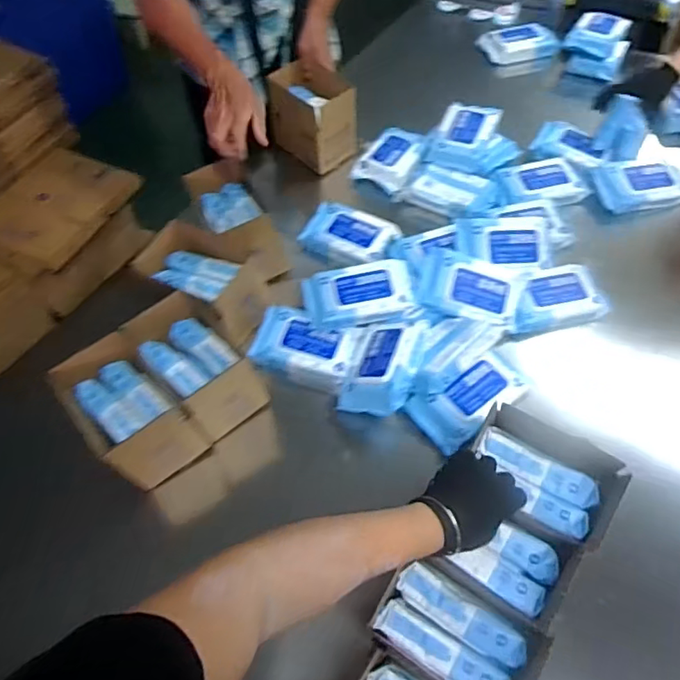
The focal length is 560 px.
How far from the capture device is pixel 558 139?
115.7cm

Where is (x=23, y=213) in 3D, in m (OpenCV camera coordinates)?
(-0.580, -0.232, 1.012)

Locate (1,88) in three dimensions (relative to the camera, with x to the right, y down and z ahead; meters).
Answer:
(-0.605, -0.450, 0.982)

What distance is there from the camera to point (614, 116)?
3.582 ft

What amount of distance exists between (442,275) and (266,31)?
0.645m

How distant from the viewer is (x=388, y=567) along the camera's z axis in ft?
1.676

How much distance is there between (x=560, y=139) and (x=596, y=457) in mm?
753

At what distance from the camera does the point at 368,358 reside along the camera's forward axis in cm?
88.1

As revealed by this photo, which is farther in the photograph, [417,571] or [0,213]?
[0,213]

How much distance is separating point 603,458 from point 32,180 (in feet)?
3.421

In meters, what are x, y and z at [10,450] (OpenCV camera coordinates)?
(-0.652, 0.218, 1.099)

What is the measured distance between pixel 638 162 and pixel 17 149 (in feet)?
4.018

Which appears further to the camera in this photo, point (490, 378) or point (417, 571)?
point (490, 378)

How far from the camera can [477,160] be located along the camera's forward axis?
112.4 cm

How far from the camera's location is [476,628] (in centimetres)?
61.3

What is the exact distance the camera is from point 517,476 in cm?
70.2

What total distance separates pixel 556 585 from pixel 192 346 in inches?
22.79

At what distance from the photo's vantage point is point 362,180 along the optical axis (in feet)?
3.797

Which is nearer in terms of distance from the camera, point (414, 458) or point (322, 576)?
point (322, 576)

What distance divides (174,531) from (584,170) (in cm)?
103.6

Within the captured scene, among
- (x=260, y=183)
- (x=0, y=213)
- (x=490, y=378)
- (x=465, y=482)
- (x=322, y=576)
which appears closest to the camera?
(x=322, y=576)

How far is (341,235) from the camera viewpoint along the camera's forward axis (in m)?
1.042

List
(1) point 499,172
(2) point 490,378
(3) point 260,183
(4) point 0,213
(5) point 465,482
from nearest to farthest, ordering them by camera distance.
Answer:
(5) point 465,482
(2) point 490,378
(4) point 0,213
(1) point 499,172
(3) point 260,183
